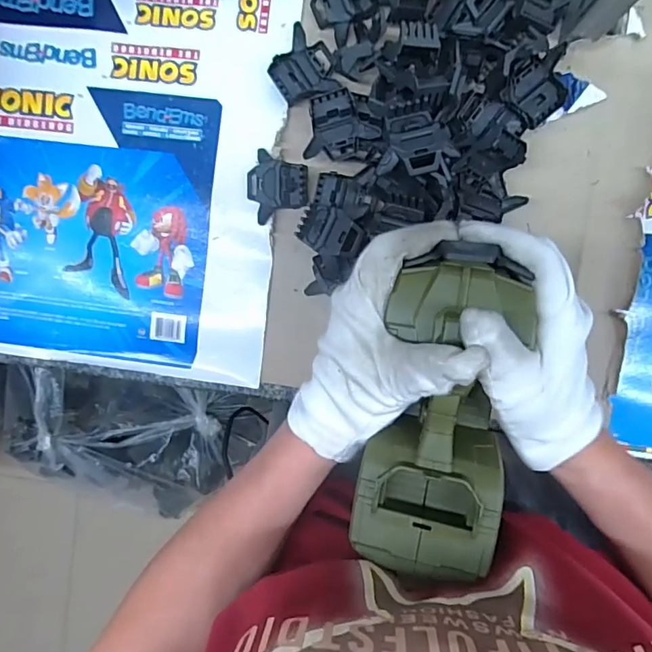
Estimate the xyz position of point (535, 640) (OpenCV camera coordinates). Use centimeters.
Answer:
(8.6, 12.9, 20.4)

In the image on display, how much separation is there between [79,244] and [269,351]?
215 millimetres

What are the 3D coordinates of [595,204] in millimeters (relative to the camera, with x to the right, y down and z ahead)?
(241, -109, 444)

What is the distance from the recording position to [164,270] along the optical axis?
479 millimetres

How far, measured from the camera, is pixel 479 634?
20.7 cm

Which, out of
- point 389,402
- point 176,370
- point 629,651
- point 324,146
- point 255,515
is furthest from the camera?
point 176,370

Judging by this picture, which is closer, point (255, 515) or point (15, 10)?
point (255, 515)

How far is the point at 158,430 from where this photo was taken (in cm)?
95.8

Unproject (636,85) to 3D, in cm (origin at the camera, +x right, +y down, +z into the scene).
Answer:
(26.9, -20.9, 43.0)

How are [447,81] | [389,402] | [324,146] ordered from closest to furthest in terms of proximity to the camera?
[389,402] < [447,81] < [324,146]

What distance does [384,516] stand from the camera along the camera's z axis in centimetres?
27.7

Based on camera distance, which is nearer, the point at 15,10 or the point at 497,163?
the point at 497,163

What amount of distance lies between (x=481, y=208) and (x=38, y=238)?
1.408ft

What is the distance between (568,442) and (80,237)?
1.498ft

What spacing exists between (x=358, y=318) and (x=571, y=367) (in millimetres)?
117

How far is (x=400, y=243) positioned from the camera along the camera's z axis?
0.276 meters

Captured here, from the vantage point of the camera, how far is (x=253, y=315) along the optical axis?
18.78 inches

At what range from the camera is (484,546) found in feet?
0.875

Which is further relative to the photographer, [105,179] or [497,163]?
[105,179]

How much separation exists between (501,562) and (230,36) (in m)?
0.480

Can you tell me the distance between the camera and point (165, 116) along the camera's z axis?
1.541ft

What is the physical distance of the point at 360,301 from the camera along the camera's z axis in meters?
0.278

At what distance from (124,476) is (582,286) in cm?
94.8
